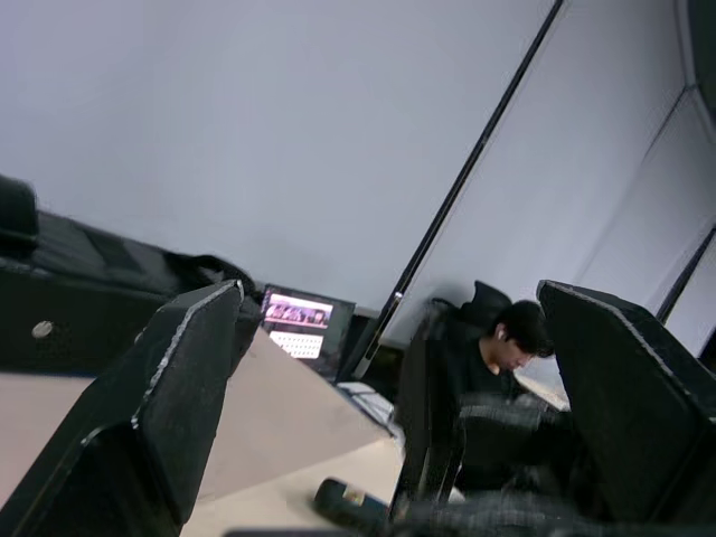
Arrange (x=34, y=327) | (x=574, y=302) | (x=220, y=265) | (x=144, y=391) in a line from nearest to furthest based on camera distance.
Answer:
(x=144, y=391)
(x=574, y=302)
(x=34, y=327)
(x=220, y=265)

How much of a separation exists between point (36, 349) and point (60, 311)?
0.126 ft

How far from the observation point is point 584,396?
3.24 inches

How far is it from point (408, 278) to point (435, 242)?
13.1cm

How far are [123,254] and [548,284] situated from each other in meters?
0.49

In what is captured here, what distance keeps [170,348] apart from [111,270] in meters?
0.42

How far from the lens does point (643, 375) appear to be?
6.6 cm

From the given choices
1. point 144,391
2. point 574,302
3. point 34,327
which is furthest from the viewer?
point 34,327

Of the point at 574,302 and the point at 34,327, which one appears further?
the point at 34,327

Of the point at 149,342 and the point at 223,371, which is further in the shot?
the point at 223,371

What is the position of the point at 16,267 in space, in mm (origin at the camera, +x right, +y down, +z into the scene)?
(-271, 4, 340)

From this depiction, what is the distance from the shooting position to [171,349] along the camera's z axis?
0.07 metres

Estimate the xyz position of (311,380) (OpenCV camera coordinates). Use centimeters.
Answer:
(-7.4, 18.9, 70.1)

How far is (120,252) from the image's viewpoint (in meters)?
0.48

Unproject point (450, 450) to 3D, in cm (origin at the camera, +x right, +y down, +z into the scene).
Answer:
(2.6, 5.2, 12.1)

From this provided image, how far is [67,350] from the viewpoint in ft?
1.26

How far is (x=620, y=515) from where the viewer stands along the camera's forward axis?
0.237 ft

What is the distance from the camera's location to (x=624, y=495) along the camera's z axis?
0.232 feet

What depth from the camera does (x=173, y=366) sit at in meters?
0.07

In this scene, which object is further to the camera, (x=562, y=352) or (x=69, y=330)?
(x=69, y=330)

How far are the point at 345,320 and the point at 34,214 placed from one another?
2.529ft

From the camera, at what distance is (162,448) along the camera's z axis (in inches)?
2.44
